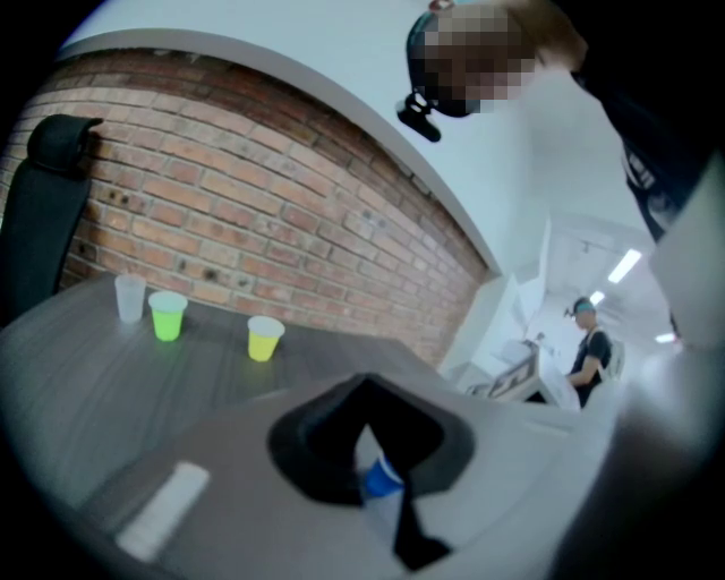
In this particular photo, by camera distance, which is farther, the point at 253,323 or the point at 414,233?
the point at 414,233

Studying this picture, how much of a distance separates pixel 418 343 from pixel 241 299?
2.956 feet

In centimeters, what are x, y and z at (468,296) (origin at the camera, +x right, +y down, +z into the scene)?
(74.6, 3.6, 111.2)

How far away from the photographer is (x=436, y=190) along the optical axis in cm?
57.1

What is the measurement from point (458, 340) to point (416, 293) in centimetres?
72.6

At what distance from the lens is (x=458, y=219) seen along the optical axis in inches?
27.44

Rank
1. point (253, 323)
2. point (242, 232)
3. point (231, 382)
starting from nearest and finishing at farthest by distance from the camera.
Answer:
1. point (231, 382)
2. point (253, 323)
3. point (242, 232)

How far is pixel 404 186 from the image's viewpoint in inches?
22.77

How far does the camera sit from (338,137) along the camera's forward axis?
0.411 metres

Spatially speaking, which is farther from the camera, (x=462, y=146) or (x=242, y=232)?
(x=462, y=146)

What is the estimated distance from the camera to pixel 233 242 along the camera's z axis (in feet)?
1.256

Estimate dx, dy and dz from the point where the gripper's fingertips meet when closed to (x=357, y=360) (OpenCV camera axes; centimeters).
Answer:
(-2.7, 15.6, 38.2)

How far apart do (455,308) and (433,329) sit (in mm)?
239

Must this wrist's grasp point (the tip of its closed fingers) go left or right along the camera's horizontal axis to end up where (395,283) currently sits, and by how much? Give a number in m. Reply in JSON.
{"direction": "right", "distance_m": 0.127}

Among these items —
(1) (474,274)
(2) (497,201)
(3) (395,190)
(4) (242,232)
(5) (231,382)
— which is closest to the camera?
(5) (231,382)

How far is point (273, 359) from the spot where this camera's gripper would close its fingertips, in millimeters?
327

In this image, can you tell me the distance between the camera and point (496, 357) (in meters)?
1.740

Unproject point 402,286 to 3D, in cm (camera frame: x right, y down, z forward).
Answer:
(17.0, -2.2, 73.5)

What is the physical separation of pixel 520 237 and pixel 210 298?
175.1 centimetres

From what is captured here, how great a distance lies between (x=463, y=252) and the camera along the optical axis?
0.905 metres

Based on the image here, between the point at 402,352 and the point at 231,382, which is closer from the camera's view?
the point at 231,382

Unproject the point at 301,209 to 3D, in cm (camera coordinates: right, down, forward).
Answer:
(-17.6, -23.4, 44.4)

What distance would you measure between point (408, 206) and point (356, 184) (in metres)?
0.234

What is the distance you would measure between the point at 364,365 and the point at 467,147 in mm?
901

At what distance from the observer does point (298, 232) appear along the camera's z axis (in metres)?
0.462

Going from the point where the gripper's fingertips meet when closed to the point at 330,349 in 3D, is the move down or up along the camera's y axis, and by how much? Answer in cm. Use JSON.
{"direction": "down", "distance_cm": 12.1}

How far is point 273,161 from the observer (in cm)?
36.1
